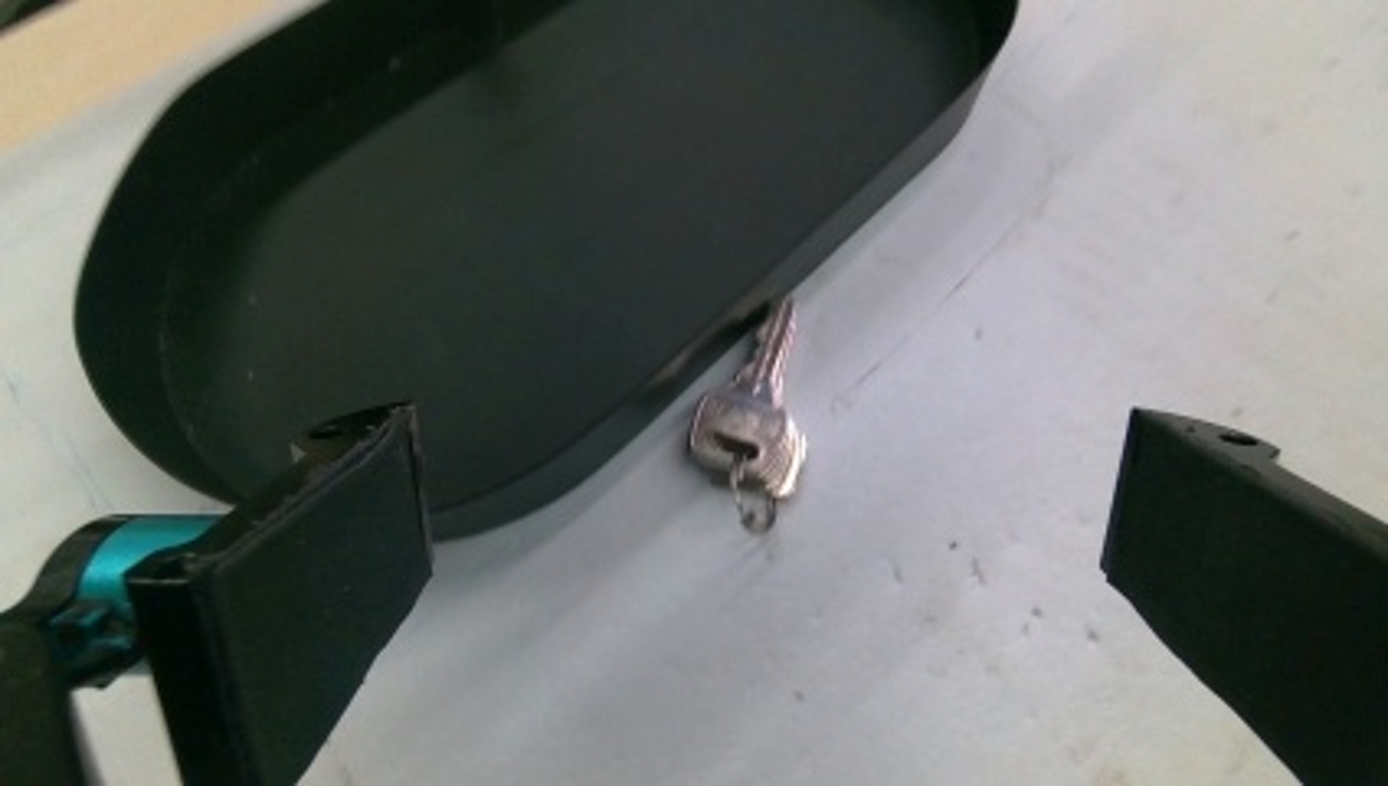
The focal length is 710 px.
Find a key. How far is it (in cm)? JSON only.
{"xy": [751, 430], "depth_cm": 18.7}
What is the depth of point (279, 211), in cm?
21.4
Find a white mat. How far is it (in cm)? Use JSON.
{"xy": [1049, 296], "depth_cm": 21.4}
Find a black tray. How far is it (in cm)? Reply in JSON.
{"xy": [492, 247], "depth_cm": 21.2}
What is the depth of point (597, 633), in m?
0.172
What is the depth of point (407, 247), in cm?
21.1
